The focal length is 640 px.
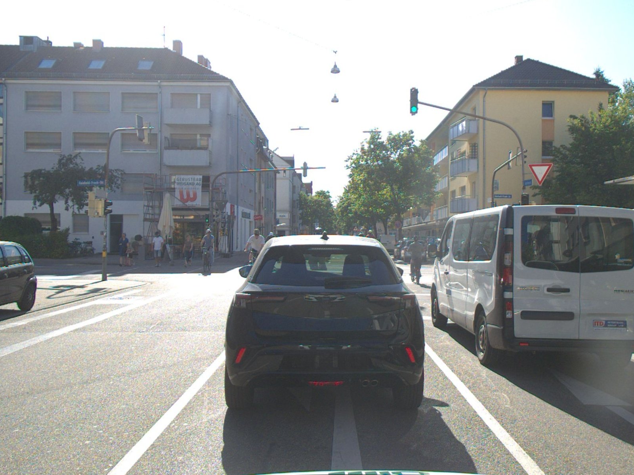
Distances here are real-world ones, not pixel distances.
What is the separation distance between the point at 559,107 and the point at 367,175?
55.0 ft

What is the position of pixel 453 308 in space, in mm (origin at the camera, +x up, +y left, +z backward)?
(-1058, -2137, -9913)

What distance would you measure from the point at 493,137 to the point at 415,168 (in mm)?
7651

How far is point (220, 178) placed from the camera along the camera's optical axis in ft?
154

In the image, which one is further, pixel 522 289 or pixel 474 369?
pixel 474 369

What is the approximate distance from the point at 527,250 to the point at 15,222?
39646 millimetres

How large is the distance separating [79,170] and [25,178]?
12.9ft

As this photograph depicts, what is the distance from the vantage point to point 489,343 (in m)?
7.71

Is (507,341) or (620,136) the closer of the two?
(507,341)

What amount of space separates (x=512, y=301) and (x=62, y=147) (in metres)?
45.8

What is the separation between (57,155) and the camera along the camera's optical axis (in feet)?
155

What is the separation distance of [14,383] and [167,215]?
36.2m

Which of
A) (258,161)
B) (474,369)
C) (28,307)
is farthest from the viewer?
(258,161)

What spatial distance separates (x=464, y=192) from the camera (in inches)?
2118

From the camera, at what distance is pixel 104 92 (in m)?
47.2

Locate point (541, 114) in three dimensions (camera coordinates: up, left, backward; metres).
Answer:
(8.63, -16.58, -46.42)

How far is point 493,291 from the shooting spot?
303 inches

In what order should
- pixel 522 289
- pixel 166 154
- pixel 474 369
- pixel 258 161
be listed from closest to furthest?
pixel 522 289, pixel 474 369, pixel 166 154, pixel 258 161

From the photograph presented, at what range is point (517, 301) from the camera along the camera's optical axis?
712cm

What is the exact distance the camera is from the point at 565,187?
41329 mm

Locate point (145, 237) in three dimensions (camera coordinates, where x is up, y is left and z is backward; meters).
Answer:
(-0.02, 12.43, -46.94)

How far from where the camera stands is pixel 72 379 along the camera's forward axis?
713 cm

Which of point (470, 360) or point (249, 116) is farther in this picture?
point (249, 116)
